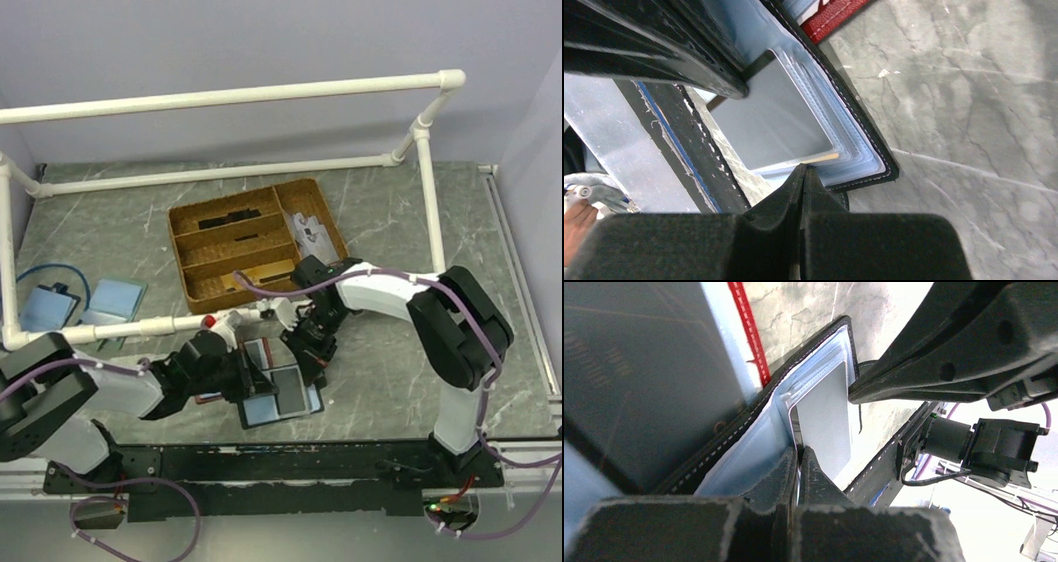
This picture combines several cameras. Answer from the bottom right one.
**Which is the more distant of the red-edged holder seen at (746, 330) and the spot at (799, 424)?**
spot at (799, 424)

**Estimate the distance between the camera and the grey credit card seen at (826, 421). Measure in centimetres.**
16.8

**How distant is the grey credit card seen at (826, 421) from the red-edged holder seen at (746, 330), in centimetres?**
8.0

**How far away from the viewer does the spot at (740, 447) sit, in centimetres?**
11.8

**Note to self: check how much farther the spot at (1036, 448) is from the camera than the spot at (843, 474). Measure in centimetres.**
6.9

